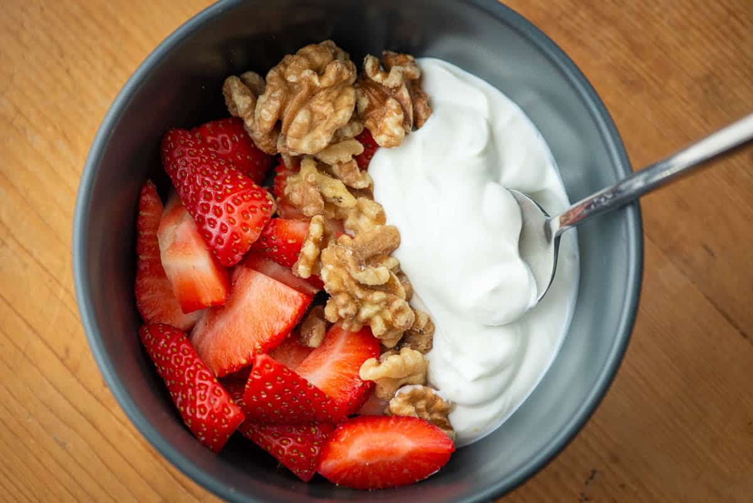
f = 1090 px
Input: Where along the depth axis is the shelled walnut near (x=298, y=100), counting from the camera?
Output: 26.5 centimeters
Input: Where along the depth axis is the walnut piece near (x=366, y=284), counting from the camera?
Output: 26.3 centimeters
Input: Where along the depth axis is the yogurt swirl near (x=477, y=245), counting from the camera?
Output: 26.1 centimeters
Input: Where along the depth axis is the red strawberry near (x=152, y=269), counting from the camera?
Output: 26.8 centimeters
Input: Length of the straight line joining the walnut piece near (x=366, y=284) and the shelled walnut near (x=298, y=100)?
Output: 4.8 centimeters
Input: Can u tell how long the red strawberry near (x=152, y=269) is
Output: 3.4 centimeters
